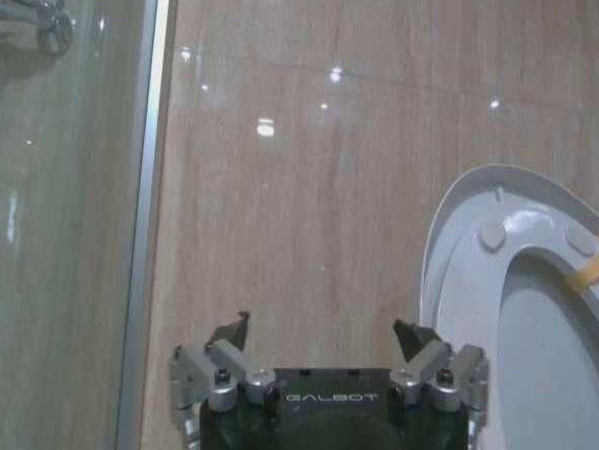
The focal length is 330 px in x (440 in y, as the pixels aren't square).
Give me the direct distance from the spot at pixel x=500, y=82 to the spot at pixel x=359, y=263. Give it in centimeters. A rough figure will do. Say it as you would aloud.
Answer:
forty-nine centimetres
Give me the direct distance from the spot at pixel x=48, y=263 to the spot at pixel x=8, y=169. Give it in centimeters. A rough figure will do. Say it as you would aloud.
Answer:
sixteen centimetres
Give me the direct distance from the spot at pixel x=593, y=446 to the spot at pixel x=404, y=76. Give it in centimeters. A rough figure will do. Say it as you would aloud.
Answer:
sixty centimetres
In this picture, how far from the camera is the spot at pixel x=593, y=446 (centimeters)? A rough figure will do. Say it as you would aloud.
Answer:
forty-two centimetres
